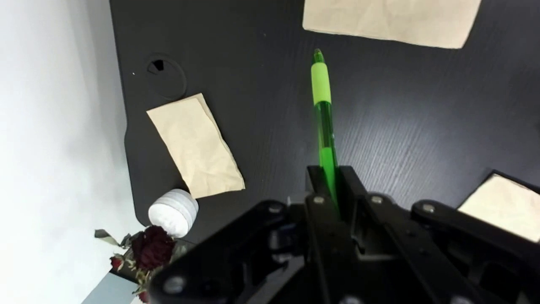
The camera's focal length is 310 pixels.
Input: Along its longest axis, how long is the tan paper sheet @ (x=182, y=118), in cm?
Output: 16.5 centimeters
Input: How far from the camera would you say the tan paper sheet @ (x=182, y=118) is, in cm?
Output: 46.5 centimeters
